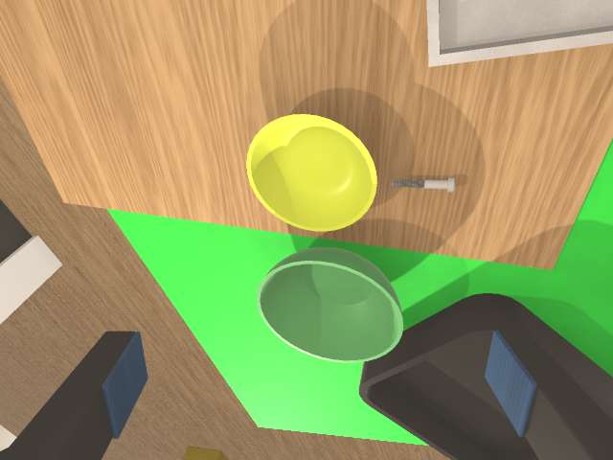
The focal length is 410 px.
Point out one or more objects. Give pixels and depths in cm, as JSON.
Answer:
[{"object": "bowl", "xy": [311, 172], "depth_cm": 29.2}, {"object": "tray", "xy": [457, 381], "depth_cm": 39.8}, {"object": "bolt", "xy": [426, 184], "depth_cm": 27.0}]

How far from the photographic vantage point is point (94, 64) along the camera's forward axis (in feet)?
0.946

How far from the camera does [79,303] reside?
7.323 ft

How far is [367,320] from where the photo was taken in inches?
13.95

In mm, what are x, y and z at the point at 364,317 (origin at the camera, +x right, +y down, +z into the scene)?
(50, 76, 357)

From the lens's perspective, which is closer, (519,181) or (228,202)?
(519,181)

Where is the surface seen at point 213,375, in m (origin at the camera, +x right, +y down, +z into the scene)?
(-0.529, 0.822, 2.335)

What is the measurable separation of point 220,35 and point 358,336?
254 millimetres

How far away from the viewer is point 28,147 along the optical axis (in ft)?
5.234

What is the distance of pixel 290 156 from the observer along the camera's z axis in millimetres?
288

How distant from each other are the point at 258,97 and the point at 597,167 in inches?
8.30

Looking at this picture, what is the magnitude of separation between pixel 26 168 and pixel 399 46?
6.154 ft

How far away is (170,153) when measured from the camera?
0.319m

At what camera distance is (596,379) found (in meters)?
0.324

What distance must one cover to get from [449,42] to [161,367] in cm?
258.0

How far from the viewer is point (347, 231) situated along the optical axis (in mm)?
321

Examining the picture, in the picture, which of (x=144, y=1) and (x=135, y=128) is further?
(x=135, y=128)

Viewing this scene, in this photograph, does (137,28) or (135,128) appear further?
(135,128)
